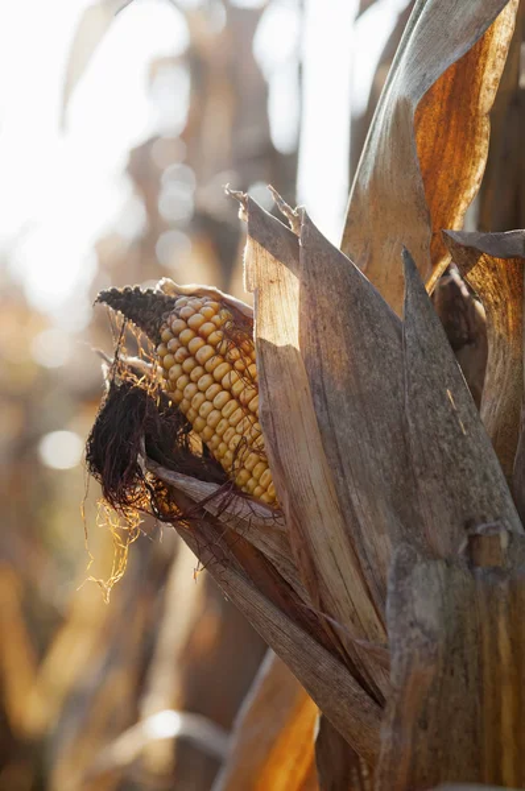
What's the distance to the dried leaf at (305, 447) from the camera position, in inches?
18.0 inches.
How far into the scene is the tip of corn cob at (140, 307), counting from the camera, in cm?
50.0 centimeters, roughly.
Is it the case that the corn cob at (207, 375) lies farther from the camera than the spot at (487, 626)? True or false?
True
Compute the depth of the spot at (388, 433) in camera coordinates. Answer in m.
Maybe 0.442 meters.
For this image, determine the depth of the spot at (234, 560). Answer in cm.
Maybe 48.2 centimeters.
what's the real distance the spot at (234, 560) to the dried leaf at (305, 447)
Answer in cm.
About 6.0 centimeters.
